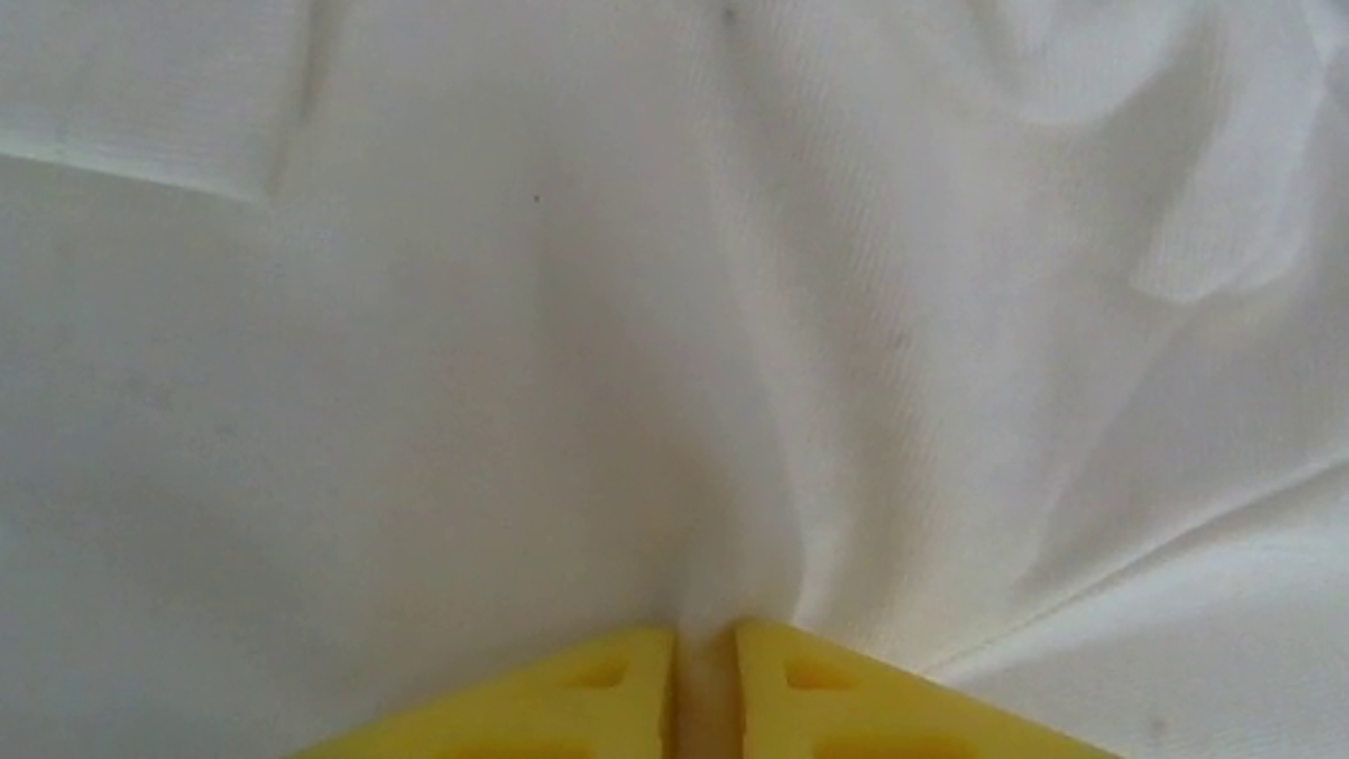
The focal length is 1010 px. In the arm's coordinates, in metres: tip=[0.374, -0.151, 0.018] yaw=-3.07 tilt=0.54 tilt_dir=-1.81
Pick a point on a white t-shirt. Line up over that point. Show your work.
White t-shirt: at (627, 203)
Spot straight below the gripper: (697, 676)
Offset right in the picture ≈ -0.007 m
Offset up in the picture ≈ 0.045 m
Picture right, in the arm's axes = (cos(yaw), sin(yaw)) = (cos(-3.07), sin(-3.07)) = (-0.997, -0.072)
Picture up, in the arm's axes = (-sin(yaw), cos(yaw)) = (0.072, -0.997)
Move = offset right × picture right + offset up × picture up = -0.007 × (-0.997, -0.072) + 0.045 × (0.072, -0.997) = (0.010, -0.044) m
Goal = tip + move = (0.374, -0.151) + (0.010, -0.044) = (0.384, -0.195) m
Length of the move = √(0.010² + (-0.044)²) = 0.045 m
Already lined up (within 0.02 m)? 0.045 ≥ 0.02, so no
